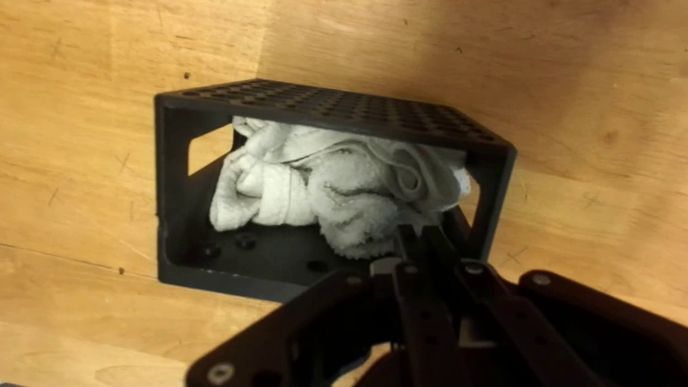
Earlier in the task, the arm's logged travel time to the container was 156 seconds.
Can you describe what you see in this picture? A black basket holding crumpled white cloth sits on a light wooden surface, with my dark gripper reaching in from the bottom of the view.
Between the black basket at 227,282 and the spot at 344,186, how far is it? 7.4cm.
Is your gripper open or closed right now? My gripper looks closed, with its fingers together.
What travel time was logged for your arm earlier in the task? 156 seconds
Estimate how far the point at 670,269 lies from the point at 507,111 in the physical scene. 17.1cm.
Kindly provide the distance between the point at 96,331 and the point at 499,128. 36.9cm.
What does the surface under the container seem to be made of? It seems to be made of light-coloured wood.
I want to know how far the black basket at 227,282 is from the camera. 17.2cm.
